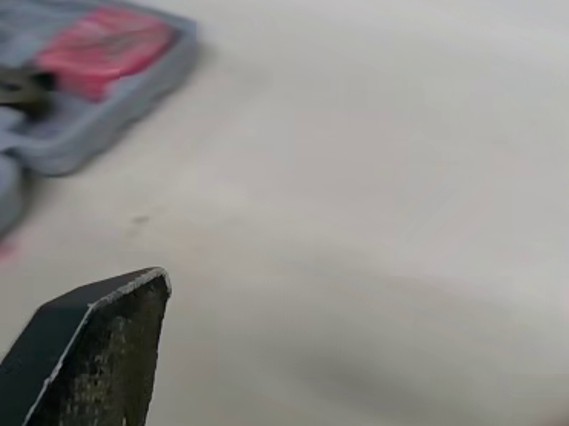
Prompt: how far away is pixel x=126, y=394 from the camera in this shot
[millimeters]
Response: Approx. 82 millimeters.

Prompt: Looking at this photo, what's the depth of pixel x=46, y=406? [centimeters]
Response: Approx. 6.1 centimeters.

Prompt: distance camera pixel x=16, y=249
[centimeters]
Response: Approx. 23.8 centimeters.

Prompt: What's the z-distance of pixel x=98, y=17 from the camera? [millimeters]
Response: Approx. 322 millimeters.

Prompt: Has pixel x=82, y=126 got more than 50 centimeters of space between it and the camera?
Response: No.

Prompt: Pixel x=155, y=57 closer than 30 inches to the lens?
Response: Yes.

